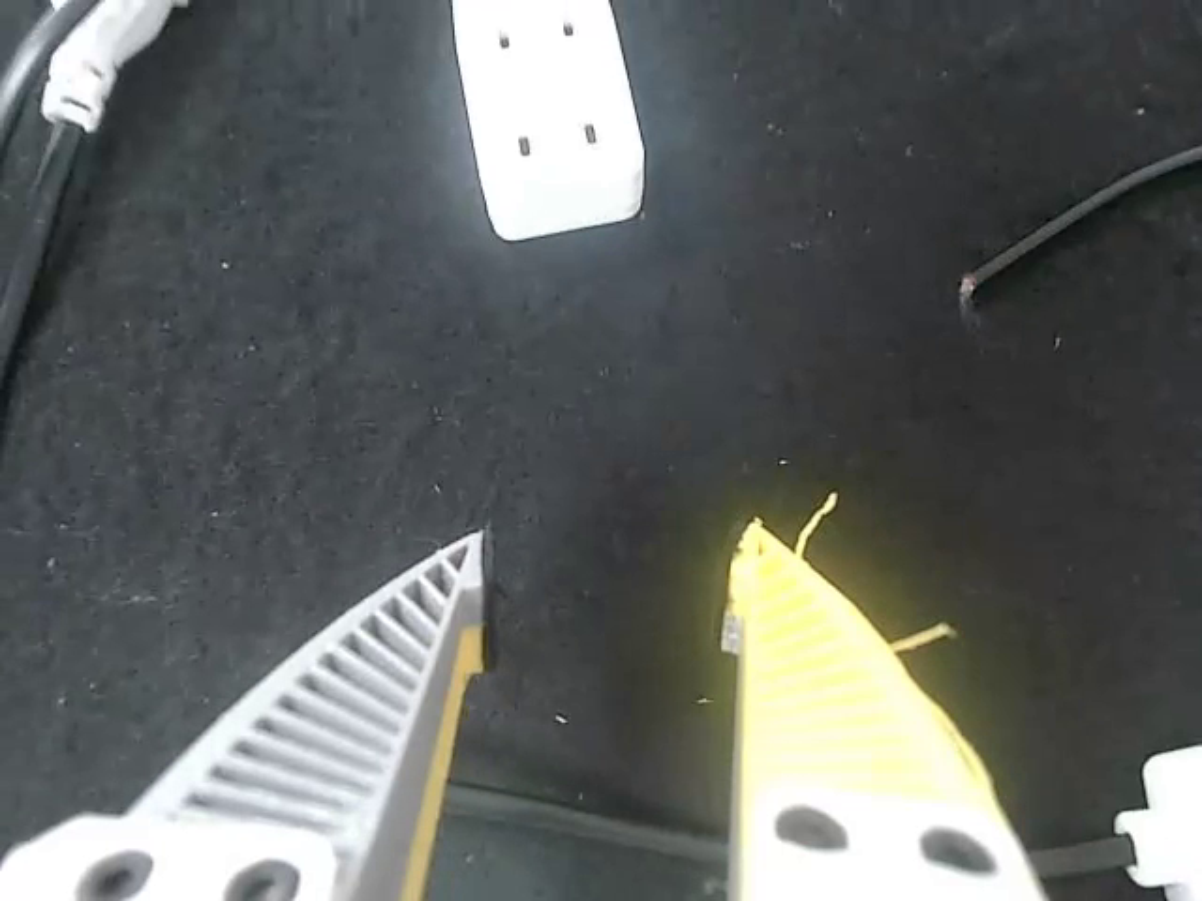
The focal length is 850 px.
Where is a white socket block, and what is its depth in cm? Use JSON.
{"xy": [556, 141], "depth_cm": 14.9}
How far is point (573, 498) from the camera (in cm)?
16.0
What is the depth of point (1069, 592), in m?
0.16
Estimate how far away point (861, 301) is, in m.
0.17
